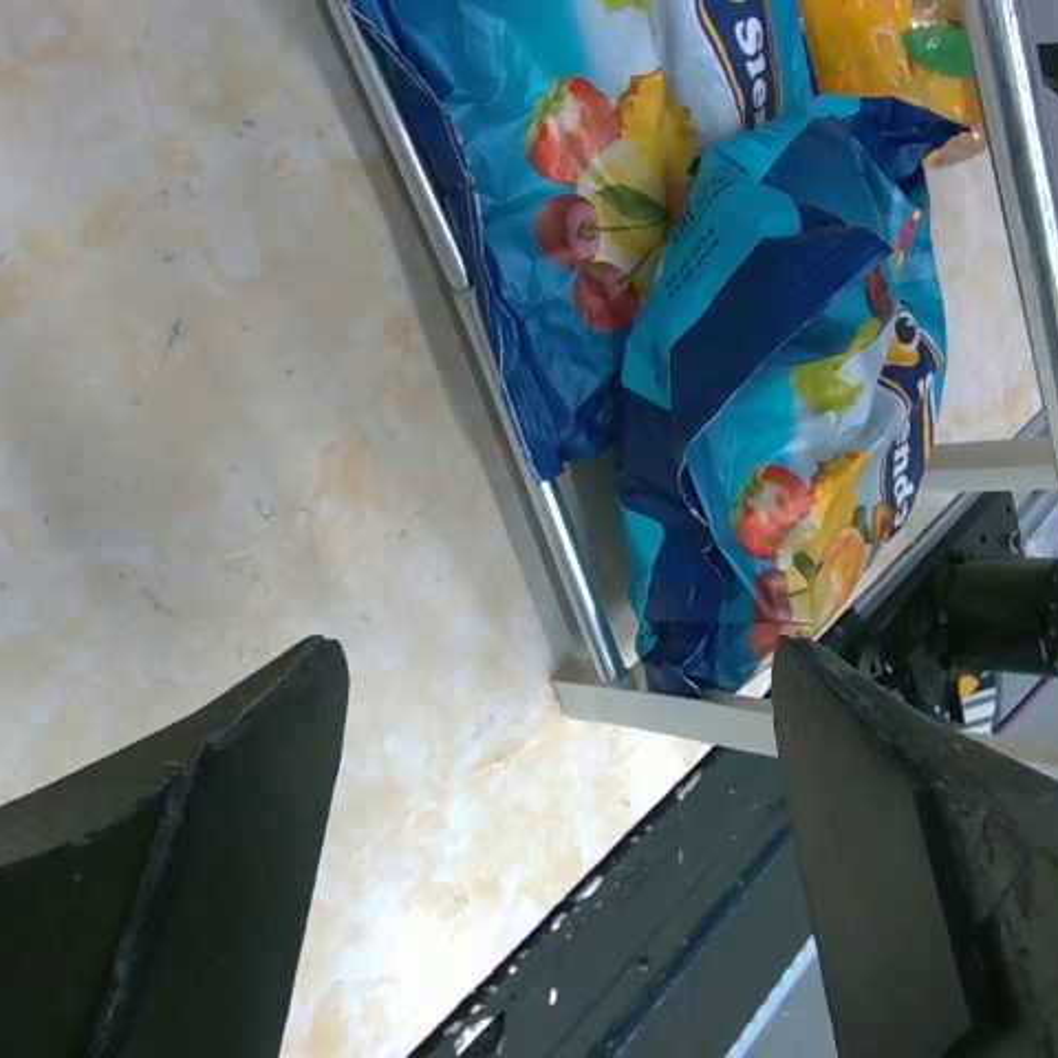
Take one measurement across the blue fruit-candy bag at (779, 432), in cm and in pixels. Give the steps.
True span: about 16.5 cm
Opposite edges: (767, 651), (798, 112)
Apparent span = sqrt((798 - 767)^2 + (651 - 112)^2) = 540 px
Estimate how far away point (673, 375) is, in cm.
24.5
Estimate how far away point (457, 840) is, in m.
0.316
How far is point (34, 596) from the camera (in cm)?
23.0
